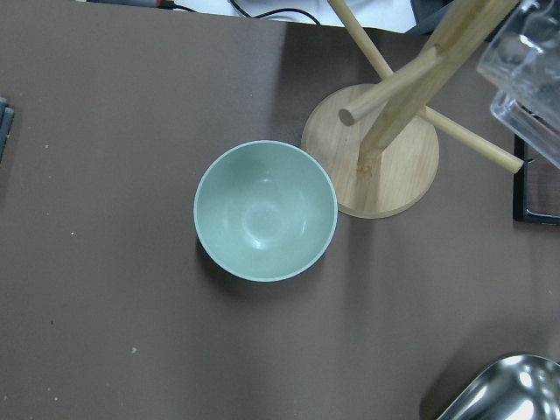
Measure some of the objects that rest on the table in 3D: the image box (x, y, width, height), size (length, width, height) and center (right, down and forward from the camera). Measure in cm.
light green bowl: [194, 140, 144, 142], [13.1, 13.0, 5.3], [-1.4, 0.4, 40.7] cm

